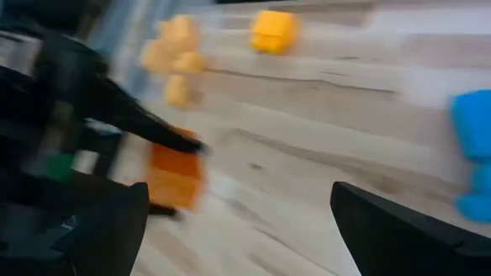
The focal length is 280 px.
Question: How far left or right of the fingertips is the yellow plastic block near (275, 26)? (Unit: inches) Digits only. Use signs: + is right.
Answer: 2.8

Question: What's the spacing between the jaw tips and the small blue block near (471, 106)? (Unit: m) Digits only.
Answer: 0.278

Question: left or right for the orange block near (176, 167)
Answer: left

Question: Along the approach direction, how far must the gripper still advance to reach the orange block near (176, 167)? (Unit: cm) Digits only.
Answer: 3.5

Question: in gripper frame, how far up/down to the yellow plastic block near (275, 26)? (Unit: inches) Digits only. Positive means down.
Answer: -3.3

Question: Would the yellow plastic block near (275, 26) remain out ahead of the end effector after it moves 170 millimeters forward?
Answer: yes

